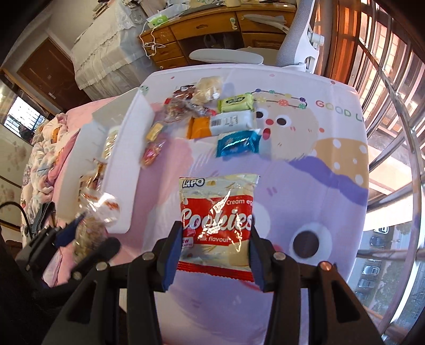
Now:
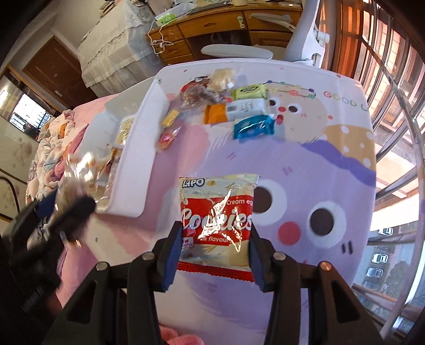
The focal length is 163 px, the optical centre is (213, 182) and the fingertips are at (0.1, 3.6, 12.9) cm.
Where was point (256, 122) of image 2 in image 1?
[239, 140]
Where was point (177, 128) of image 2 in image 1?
[161, 143]
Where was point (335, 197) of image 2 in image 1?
[322, 218]
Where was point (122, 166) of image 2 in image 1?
[107, 182]
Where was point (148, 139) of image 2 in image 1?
[132, 154]
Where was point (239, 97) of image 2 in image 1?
[224, 110]
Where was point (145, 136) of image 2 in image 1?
[129, 151]
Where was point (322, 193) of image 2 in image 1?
[308, 214]
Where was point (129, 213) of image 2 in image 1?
[116, 229]
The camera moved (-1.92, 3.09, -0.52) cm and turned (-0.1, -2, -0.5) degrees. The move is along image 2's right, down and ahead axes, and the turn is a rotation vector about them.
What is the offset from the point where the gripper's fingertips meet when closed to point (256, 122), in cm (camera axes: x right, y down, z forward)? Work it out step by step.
Match in image 1: (239, 140)
Lens distortion: too large to triangulate
Depth ≈ 24.6 cm
Right of the camera ≈ 6.9 cm
Down from the camera ≈ -9.8 cm
From the fingertips = (right, down, depth) − fingertips = (6.9, -9.8, 24.6) − (0.1, 3.6, 12.9) = (6.8, -13.4, 11.7) cm
Would the fingertips close on that exact spot? no
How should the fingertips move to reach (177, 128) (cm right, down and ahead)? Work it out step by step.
Match in image 1: (161, 143)
Lens distortion: small
With the camera's turn undone = (161, 143) rotated by (0.1, 2, 0.5) degrees = (168, 143)
Disparity in y = 143 − 128 = 15 px
Pixels from centre = 143 − 182 = -39 px
Depth = (focal length × move down − pixels from centre × move ahead) ÷ disparity = (163 × 3.09 − (-39) × (-0.52)) ÷ 15 = (503.67 − 20.28) ÷ 15 = 483.39 ÷ 15 = 32.2 cm
Right of the camera ≈ -7.5 cm
Down from the camera ≈ -11.3 cm
From the fingertips = (right, down, depth) − fingertips = (-7.5, -11.3, 32.2) − (0.1, 3.6, 12.9) = (-7.6, -14.9, 19.3) cm
Would the fingertips close on that exact spot? no
